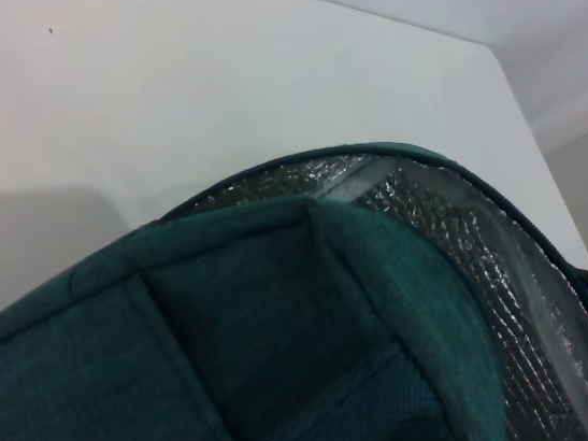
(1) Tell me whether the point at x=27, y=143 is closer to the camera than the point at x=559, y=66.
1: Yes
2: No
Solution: 1
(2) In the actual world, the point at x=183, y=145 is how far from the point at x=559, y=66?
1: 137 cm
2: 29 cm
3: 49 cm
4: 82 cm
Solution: 4
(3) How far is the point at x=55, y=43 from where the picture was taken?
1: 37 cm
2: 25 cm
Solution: 1
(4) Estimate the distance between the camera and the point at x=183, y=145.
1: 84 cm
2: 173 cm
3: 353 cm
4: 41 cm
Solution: 4
